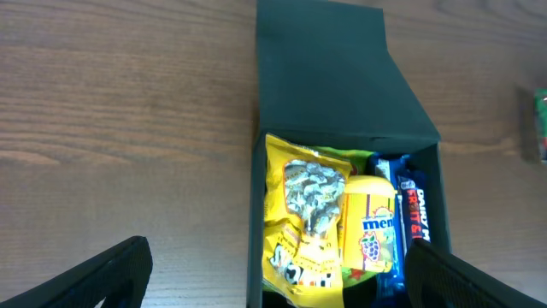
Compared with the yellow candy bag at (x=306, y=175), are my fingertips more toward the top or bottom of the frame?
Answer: Bottom.
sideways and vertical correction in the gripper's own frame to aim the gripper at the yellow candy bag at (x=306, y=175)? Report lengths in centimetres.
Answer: Right: 3.0 centimetres, then down: 6.5 centimetres.
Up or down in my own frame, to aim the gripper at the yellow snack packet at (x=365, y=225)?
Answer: Down.
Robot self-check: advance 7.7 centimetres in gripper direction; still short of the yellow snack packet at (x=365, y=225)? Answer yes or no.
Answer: yes
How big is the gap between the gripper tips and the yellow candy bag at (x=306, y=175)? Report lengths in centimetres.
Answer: About 17.8 centimetres.
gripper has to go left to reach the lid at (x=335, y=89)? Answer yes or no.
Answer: no
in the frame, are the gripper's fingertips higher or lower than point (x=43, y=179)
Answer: Lower.
